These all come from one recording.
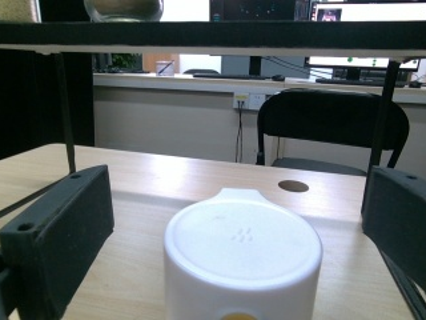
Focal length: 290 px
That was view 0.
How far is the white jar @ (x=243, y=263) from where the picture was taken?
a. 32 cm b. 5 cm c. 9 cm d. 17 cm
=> c. 9 cm
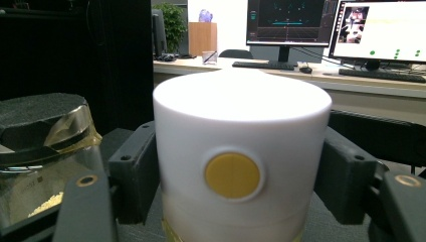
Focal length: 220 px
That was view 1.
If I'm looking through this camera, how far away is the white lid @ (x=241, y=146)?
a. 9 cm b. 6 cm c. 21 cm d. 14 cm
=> b. 6 cm
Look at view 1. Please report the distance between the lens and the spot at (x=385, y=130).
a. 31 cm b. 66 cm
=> b. 66 cm
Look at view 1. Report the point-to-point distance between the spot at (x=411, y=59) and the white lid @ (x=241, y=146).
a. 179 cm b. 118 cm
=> a. 179 cm
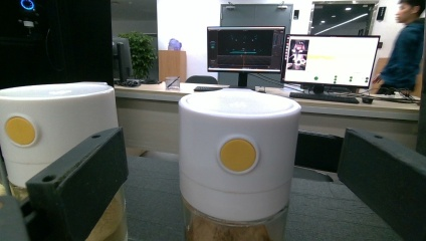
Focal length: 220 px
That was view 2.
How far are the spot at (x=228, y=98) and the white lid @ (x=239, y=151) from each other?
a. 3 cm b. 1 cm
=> a. 3 cm
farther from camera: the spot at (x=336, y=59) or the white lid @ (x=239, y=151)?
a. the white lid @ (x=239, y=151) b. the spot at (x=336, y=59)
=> b. the spot at (x=336, y=59)
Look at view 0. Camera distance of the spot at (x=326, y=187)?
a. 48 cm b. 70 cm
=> a. 48 cm
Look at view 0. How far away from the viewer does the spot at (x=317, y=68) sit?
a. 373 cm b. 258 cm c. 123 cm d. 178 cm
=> d. 178 cm
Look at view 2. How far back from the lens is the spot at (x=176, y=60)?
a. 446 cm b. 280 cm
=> a. 446 cm
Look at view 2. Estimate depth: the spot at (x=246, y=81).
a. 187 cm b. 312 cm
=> a. 187 cm
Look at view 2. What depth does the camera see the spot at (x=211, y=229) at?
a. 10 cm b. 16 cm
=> a. 10 cm
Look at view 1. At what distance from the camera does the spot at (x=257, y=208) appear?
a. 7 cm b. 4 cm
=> a. 7 cm
